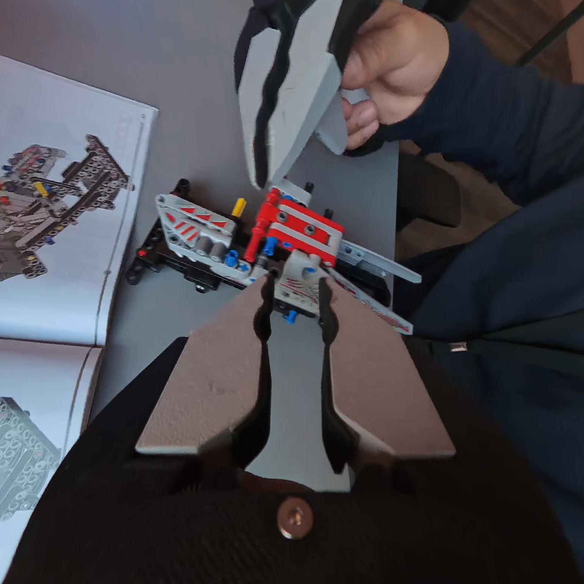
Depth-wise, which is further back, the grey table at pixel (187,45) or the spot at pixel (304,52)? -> grey table at pixel (187,45)
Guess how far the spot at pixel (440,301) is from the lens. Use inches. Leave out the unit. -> 12.5
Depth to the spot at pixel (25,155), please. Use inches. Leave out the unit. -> 8.2
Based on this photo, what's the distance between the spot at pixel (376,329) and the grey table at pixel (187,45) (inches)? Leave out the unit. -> 12.6
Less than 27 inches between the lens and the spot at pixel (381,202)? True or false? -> true
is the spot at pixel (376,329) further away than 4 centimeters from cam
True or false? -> true
